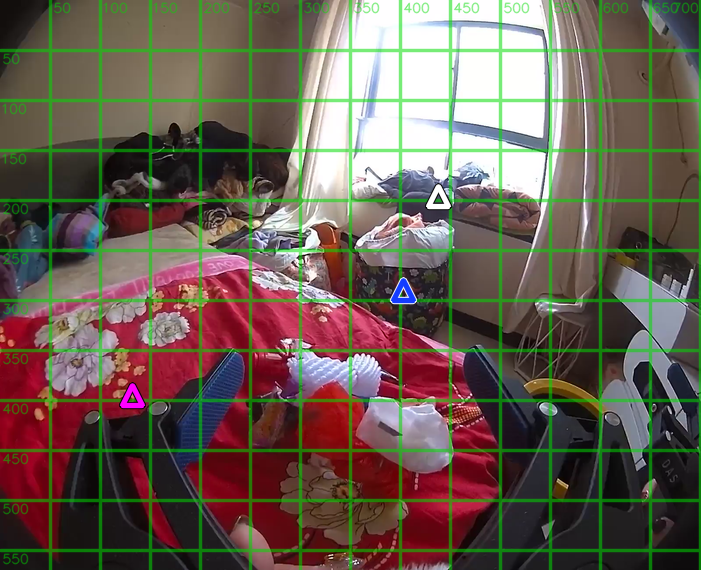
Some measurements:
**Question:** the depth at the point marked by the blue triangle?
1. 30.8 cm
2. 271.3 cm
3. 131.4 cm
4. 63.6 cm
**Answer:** 3.

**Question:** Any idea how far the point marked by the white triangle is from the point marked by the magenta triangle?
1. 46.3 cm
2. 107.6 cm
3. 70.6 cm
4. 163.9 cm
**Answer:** 4.

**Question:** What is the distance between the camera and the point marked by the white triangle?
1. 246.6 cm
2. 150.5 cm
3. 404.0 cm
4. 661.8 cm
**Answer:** 2.

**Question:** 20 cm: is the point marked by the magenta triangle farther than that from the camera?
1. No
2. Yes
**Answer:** 2.

